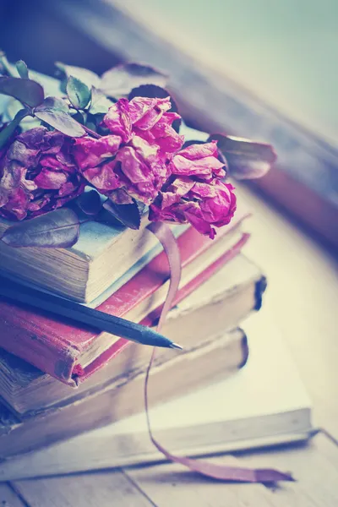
1. gripper aperture needed for the pink dried rose at (131,150)? No need to be exact. Reply in plain English.
Side to side, the width of the pink dried rose at (131,150) is about 56 millimeters.
2. Would you say the green leaf at (245,156) is wider than 42 millimeters?
no
